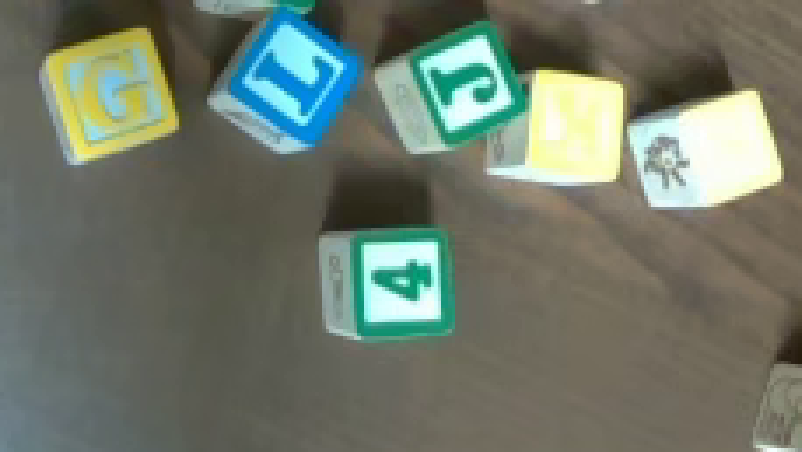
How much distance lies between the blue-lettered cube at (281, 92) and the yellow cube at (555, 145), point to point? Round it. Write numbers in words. Nine centimetres
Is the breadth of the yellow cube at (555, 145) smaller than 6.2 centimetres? Yes
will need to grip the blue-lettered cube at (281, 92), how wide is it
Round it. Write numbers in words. Three centimetres
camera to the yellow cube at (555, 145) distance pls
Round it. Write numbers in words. Thirty-four centimetres
